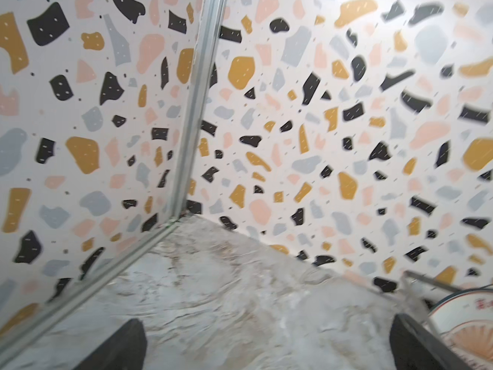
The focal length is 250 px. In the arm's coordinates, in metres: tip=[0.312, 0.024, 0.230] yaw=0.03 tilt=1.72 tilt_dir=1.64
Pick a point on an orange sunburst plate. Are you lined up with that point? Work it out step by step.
Orange sunburst plate: at (487, 345)
Spot straight below the gripper: below the picture
Error right in the picture: about 0.337 m
Error up in the picture: about 0.174 m
Picture right, in the arm's axes = (cos(yaw), sin(yaw)) = (cos(0.03), sin(0.03)) = (1.000, 0.030)
Picture up, in the arm's axes = (-sin(yaw), cos(yaw)) = (-0.030, 1.000)
Move = error right * picture right + error up * picture up = 0.337 * (1.000, 0.030) + 0.174 * (-0.030, 1.000) = (0.332, 0.184) m
Target = tip + move = (0.312, 0.024) + (0.332, 0.184) = (0.644, 0.208) m
Distance to move = sqrt(0.332^2 + 0.184^2) = 0.380 m
Lined up (within 0.02 m)? 0.380 >= 0.02, so no
